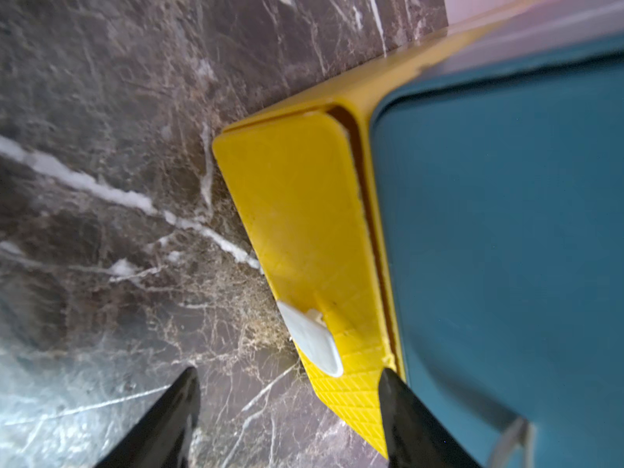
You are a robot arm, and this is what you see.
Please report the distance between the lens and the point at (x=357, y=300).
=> 3.6 inches
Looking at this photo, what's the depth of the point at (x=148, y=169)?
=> 3.8 inches
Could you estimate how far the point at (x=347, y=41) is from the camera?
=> 6.6 inches
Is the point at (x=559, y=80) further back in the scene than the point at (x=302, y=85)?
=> No
